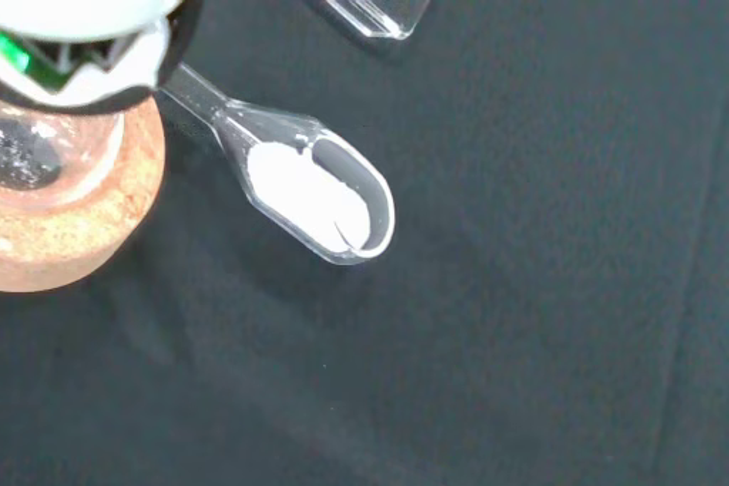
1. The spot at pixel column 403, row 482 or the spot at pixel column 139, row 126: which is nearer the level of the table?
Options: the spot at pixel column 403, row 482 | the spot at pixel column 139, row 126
the spot at pixel column 403, row 482
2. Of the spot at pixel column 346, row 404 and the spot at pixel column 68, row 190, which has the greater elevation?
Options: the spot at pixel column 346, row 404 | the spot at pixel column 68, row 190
the spot at pixel column 68, row 190
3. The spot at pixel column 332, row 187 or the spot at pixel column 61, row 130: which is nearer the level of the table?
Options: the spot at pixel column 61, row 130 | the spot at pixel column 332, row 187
the spot at pixel column 332, row 187
